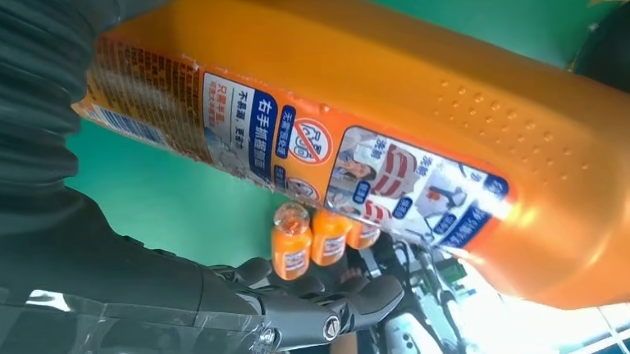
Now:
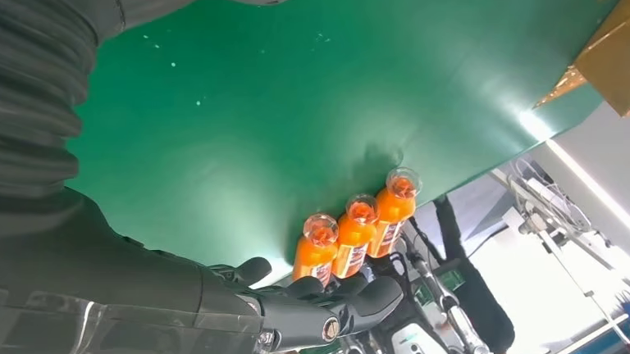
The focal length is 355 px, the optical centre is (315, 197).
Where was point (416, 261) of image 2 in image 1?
[419, 252]
